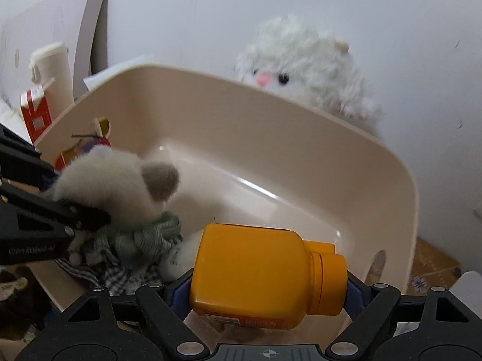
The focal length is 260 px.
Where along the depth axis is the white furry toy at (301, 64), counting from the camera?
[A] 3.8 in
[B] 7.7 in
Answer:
B
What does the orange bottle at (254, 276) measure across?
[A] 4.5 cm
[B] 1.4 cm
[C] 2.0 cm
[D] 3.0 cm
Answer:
A
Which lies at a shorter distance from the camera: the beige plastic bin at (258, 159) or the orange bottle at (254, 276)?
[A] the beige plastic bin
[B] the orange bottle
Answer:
B
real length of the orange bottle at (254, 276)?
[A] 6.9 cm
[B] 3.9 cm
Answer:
A
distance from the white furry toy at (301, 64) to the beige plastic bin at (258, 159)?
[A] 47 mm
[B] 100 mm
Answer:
B
